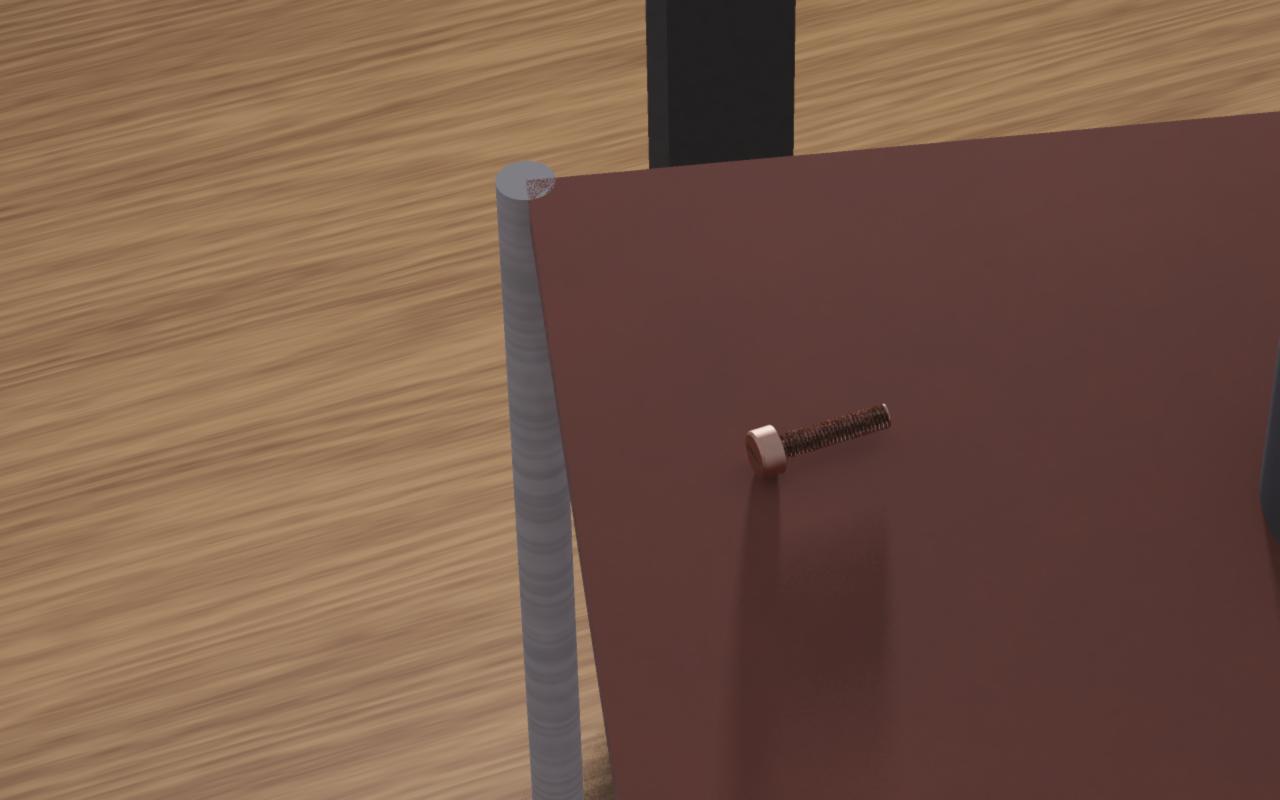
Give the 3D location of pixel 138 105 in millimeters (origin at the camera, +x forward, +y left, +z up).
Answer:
(2981, 412, 242)

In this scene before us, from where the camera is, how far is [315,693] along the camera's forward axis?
251.1 centimetres

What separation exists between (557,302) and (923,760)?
0.454ft

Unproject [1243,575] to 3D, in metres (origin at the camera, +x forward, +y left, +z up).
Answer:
(0.670, -0.111, -0.032)

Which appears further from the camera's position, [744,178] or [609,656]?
[744,178]

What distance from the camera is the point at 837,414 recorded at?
703mm

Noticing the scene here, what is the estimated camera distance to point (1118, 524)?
680mm

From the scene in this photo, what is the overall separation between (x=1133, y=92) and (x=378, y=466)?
73.1 cm

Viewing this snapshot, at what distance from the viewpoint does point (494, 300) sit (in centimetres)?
280.1

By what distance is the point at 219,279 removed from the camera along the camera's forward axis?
282.4 cm

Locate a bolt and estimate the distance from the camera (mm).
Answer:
(809, 438), 689 mm

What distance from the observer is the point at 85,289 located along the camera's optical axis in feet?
9.247

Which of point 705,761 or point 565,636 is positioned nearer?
point 705,761

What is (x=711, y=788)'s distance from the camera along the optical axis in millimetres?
636

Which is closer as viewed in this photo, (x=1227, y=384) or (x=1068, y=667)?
(x=1068, y=667)

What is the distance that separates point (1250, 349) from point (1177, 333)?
0.58 inches

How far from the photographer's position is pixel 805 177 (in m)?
0.755

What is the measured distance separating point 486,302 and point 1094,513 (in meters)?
2.128
